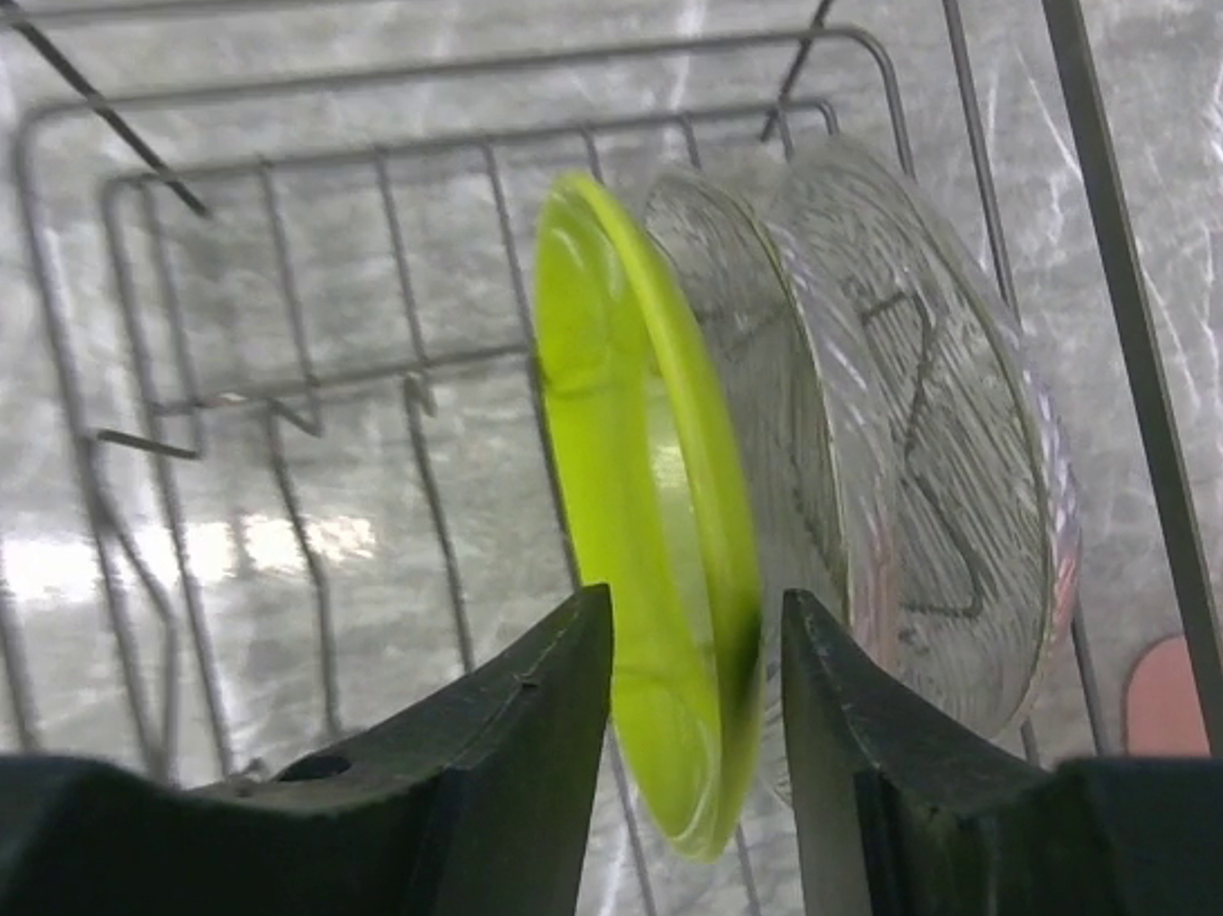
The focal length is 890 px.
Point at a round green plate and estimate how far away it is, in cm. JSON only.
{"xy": [640, 427], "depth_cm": 22.3}
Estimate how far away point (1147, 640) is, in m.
0.319
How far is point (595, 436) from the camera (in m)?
0.246
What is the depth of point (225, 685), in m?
0.253
